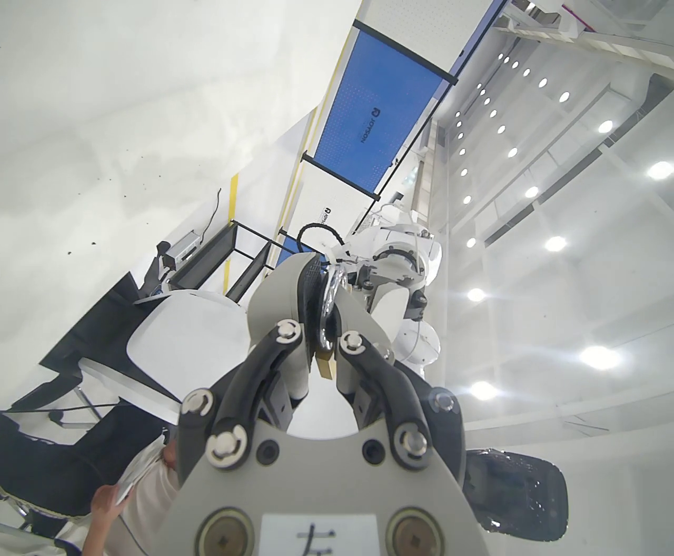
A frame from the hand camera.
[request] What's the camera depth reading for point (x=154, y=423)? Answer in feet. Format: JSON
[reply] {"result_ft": 3}
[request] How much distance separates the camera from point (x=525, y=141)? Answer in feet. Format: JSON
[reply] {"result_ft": 29}
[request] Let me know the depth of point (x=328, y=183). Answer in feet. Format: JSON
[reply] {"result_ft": 12}
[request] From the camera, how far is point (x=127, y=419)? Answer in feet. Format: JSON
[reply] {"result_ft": 3}
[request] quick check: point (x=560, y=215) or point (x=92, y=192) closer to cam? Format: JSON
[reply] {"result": "point (x=92, y=192)"}
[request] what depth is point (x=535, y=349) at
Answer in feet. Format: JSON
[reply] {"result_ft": 24}
